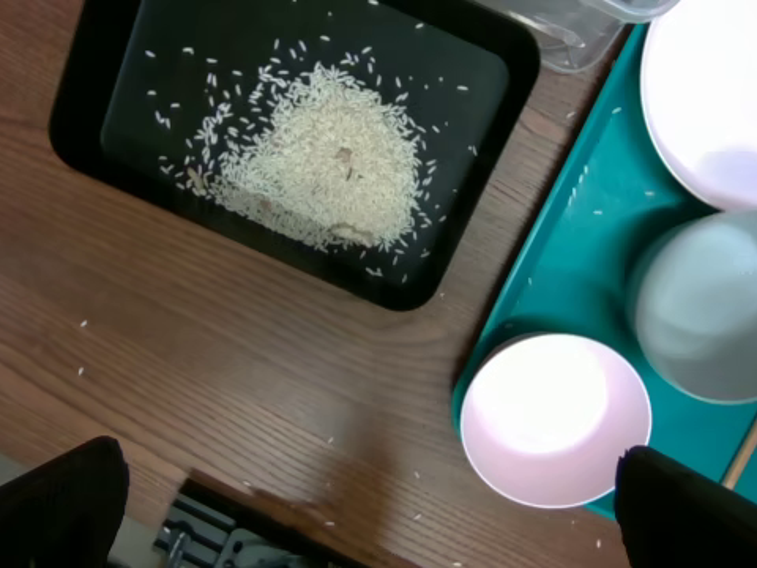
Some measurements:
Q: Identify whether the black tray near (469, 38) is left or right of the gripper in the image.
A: Going by the photo, right.
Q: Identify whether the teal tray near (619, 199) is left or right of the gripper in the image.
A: Going by the photo, right.
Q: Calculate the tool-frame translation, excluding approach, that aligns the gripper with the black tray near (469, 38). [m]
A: It's 0.06 m to the right and 0.07 m up.
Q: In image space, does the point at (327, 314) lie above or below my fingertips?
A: In the photo, the point at (327, 314) is above the fingertips.
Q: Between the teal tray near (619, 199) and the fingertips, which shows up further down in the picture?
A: In the picture, the fingertips appear further down.
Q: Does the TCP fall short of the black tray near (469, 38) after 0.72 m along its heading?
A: No
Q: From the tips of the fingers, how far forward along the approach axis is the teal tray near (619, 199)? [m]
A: 0.26 m more.
